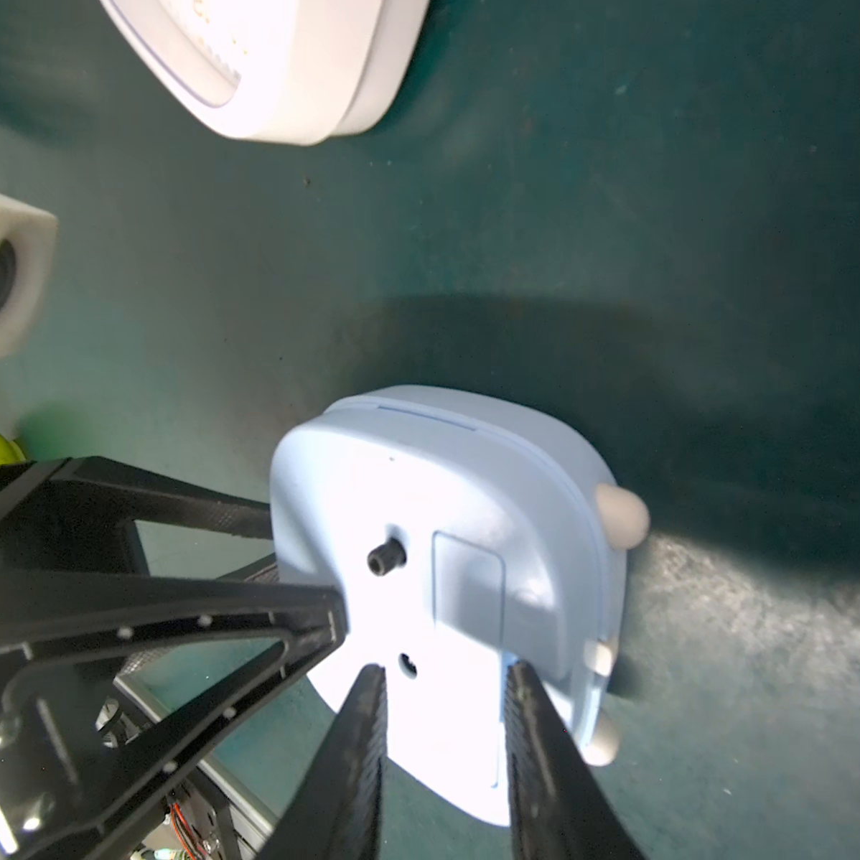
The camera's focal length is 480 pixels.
Up/down to aim the jaws at the white alarm clock located at 281,68 (camera frame)	up
TCP to the white alarm clock located at 281,68 along tool axis	5.2 cm
required lateral move for the white alarm clock located at 281,68	left
